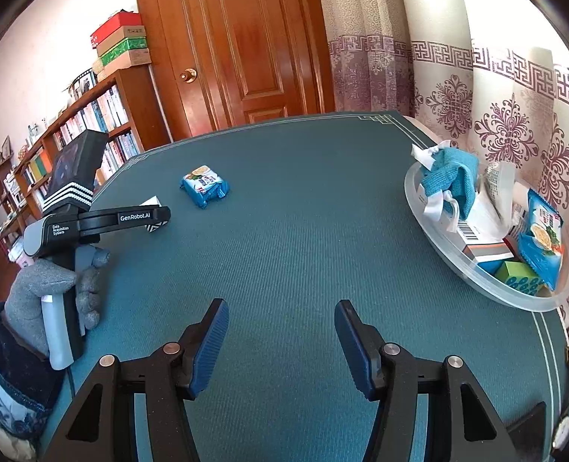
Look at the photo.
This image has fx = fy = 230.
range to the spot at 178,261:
0.218 meters
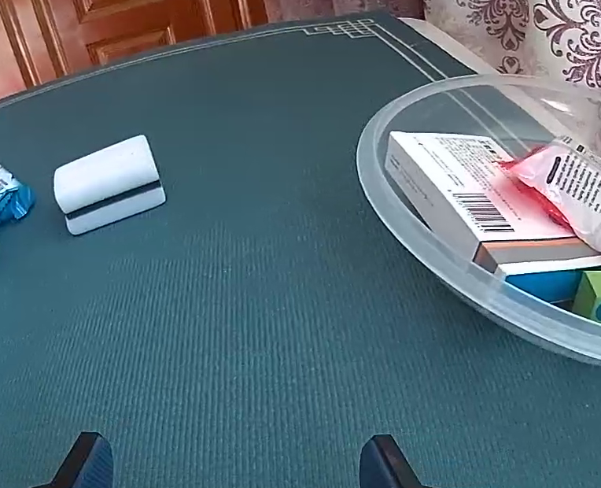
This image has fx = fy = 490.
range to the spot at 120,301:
0.212 meters
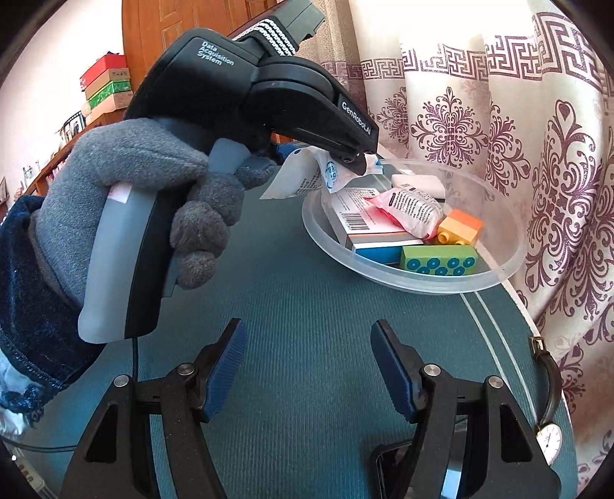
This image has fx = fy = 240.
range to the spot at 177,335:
0.170 meters
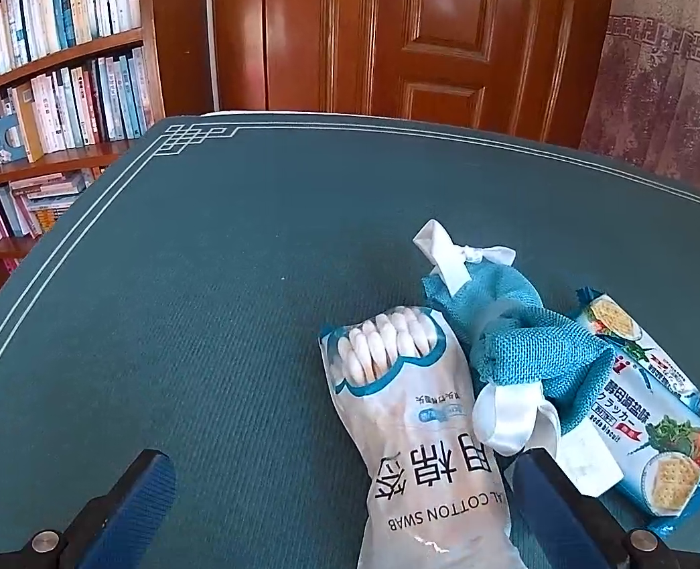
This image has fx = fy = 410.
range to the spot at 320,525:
0.130 meters
